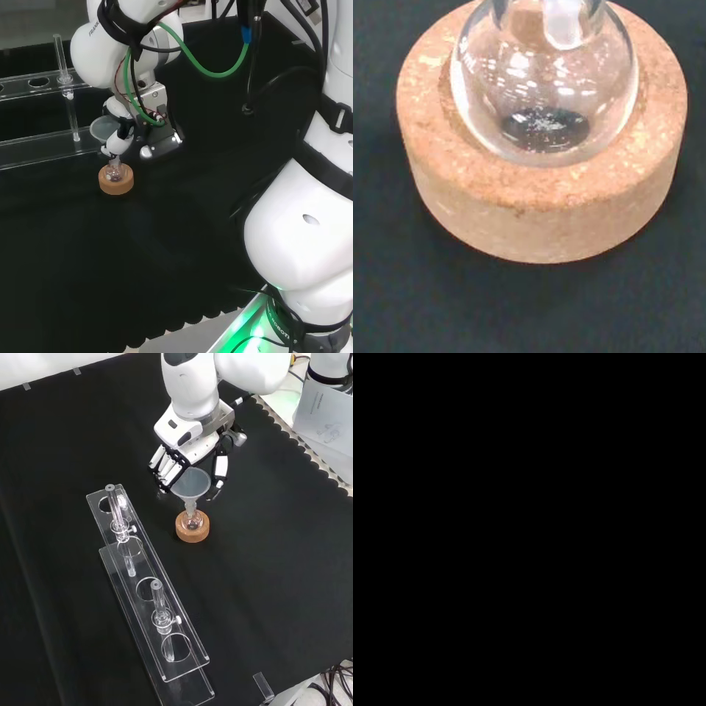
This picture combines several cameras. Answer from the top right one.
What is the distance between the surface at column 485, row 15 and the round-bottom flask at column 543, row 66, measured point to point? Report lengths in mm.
21

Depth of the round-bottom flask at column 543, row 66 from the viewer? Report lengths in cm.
18.5

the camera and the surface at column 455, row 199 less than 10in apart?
yep

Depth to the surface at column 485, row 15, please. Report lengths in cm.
19.2

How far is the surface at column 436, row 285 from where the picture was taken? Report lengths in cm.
20.5

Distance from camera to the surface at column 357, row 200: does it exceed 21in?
nope

